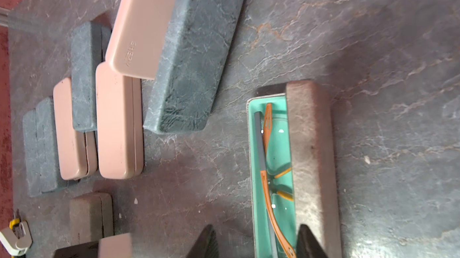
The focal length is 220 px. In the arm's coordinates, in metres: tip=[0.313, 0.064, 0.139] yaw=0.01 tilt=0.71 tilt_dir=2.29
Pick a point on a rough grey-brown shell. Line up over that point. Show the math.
Rough grey-brown shell: at (312, 159)
Going straight down, the gripper lands at: (308, 192)
Error right in the picture ≈ 0.003 m
Error up in the picture ≈ 0.023 m
Picture right, in the arm's axes = (cos(yaw), sin(yaw)) = (cos(0.01), sin(0.01)) = (1.000, 0.010)
Picture up, in the arm's axes = (-sin(yaw), cos(yaw)) = (-0.010, 1.000)
Move = error right × picture right + error up × picture up = 0.003 × (1.000, 0.010) + 0.023 × (-0.010, 1.000) = (0.003, 0.023) m
New position = tip + move = (0.313, 0.064) + (0.003, 0.023) = (0.316, 0.087) m
Length of the move = √(0.003² + 0.023²) = 0.023 m
Lined up before moving (within 0.02 m)? 0.023 ≥ 0.02, so no
